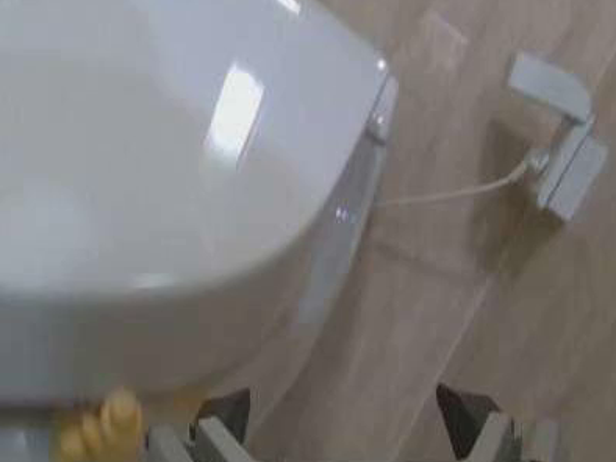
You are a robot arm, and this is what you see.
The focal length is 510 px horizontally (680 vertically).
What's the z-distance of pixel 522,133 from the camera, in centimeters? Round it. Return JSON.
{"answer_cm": 76}
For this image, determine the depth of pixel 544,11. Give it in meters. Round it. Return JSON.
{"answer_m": 0.74}
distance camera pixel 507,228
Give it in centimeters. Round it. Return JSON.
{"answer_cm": 77}
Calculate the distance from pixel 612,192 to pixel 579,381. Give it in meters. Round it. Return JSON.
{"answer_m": 0.22}
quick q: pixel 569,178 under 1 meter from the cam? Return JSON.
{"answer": true}
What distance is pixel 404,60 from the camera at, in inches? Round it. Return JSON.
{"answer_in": 30}
